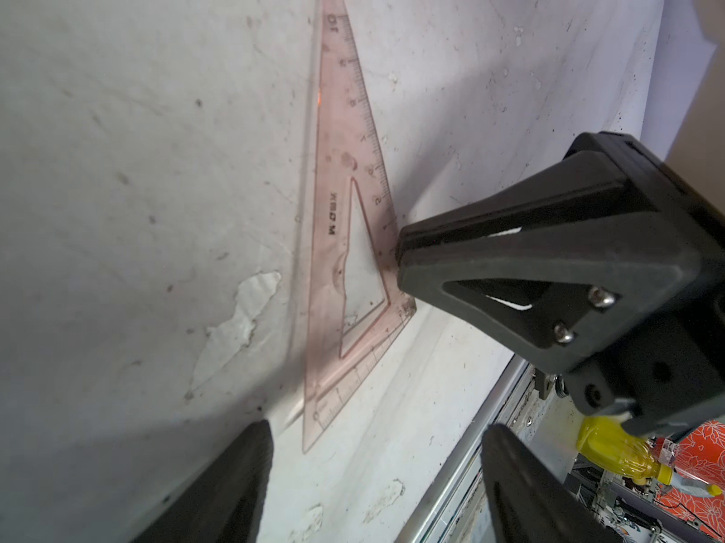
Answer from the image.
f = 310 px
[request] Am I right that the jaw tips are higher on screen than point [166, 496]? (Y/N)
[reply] Y
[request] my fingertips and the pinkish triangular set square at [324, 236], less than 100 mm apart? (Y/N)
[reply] Y
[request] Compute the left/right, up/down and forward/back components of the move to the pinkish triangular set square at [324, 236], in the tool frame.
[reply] 18 mm left, 52 mm up, 29 mm forward
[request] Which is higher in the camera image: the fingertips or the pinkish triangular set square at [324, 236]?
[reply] the pinkish triangular set square at [324, 236]
